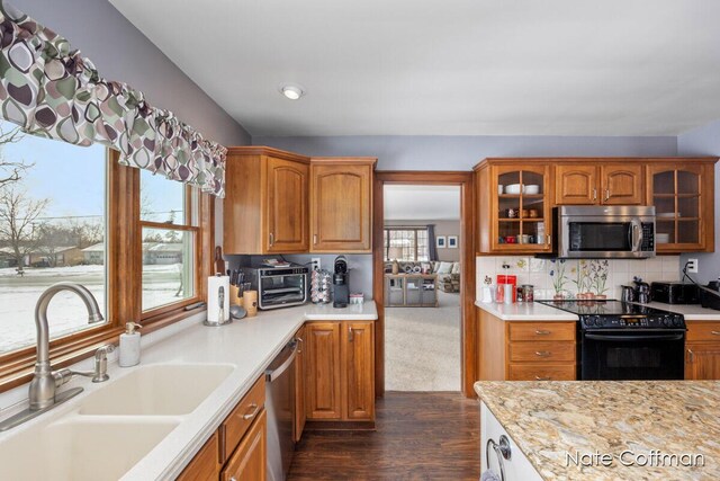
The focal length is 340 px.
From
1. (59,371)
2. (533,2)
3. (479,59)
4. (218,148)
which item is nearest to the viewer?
(59,371)

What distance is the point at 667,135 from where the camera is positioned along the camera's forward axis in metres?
3.15

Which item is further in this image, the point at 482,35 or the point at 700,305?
the point at 700,305

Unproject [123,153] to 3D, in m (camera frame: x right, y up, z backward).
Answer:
(-0.98, 0.36, -1.41)

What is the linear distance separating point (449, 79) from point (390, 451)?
7.99 ft

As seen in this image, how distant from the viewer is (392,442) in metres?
2.38

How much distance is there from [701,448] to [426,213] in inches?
351

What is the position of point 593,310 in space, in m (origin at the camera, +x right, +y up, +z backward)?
(1.83, -0.55, -2.66)

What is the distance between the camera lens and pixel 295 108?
255 centimetres

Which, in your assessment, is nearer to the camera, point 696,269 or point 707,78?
point 707,78

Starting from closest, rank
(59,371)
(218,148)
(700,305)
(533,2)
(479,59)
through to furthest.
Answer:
(59,371)
(533,2)
(479,59)
(218,148)
(700,305)

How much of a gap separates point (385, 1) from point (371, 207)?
1555 mm

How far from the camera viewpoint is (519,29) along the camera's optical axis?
162 centimetres

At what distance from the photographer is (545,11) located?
58.9 inches

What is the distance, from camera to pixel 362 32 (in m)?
1.64

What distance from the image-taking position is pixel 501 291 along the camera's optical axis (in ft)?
9.80

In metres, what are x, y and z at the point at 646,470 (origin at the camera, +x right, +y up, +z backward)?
(0.59, -0.47, -0.70)

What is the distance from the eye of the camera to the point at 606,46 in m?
1.75

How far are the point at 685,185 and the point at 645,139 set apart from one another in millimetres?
571

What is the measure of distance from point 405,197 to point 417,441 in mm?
5396

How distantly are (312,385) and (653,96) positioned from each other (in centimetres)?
312

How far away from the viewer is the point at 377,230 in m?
3.14
